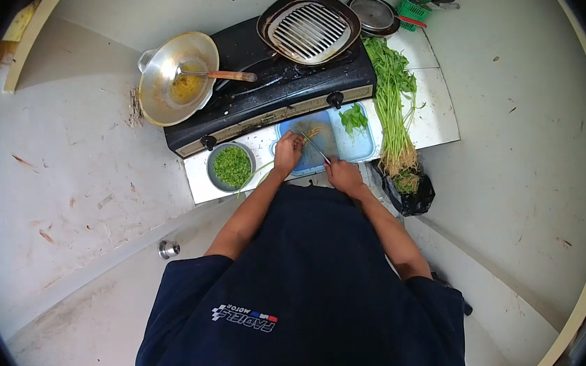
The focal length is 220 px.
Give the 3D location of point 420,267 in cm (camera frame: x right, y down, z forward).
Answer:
(26.6, 17.4, 36.3)

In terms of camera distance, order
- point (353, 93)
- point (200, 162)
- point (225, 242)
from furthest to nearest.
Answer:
point (200, 162), point (353, 93), point (225, 242)

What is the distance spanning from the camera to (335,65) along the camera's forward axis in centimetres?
55.6

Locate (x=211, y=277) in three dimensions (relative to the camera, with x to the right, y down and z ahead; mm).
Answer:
(-120, 136, 275)

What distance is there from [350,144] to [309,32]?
392 mm

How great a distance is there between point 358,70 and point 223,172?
0.551 meters

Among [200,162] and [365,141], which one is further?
[200,162]

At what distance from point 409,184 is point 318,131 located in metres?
0.735

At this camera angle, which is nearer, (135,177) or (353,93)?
(135,177)

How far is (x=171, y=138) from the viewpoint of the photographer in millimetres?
639

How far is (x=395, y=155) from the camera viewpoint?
0.654 meters

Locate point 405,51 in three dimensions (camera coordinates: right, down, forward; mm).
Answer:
(440, -520, 639)

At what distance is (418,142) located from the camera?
677mm

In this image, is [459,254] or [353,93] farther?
[459,254]

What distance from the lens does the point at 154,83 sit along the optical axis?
0.546 meters

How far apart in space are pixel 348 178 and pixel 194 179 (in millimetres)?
574

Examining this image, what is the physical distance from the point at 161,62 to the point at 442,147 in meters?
1.179

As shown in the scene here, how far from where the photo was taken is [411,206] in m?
1.065

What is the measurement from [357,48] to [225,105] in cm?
44.3

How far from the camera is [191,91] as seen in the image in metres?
0.578

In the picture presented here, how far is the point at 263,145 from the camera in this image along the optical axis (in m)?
0.733

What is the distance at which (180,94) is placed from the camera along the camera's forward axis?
1.885ft

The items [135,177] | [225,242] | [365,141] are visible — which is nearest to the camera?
[225,242]
